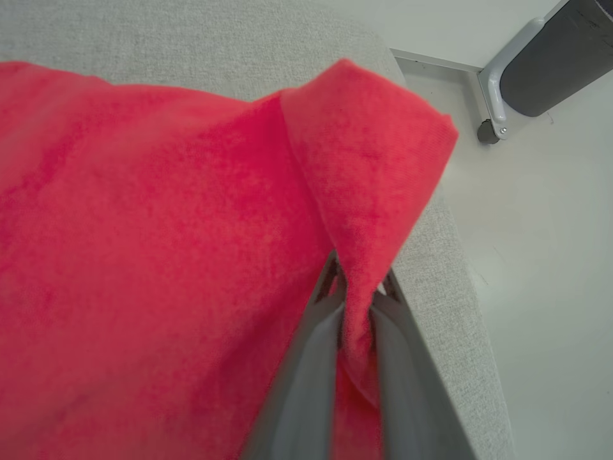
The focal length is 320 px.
Say which is more distant from the camera: pixel [358, 48] or pixel [32, 31]. Answer in JSON.
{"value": "pixel [358, 48]"}
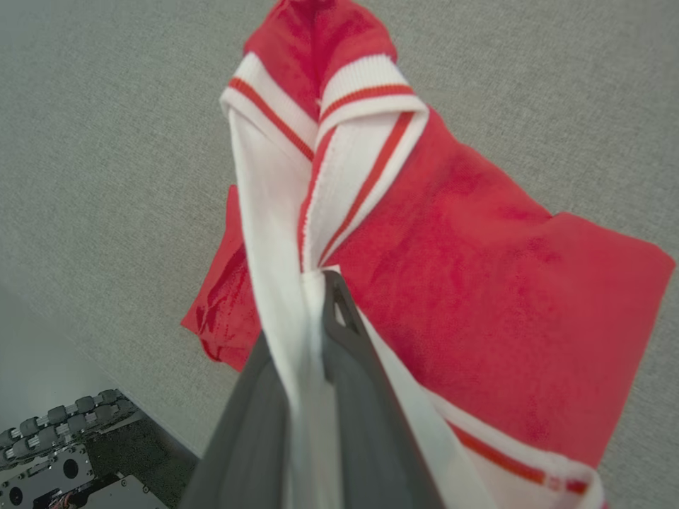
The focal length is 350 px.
Say which is more distant from the camera: pixel [484, 437] or pixel [139, 304]. Answer in JSON.
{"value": "pixel [139, 304]"}
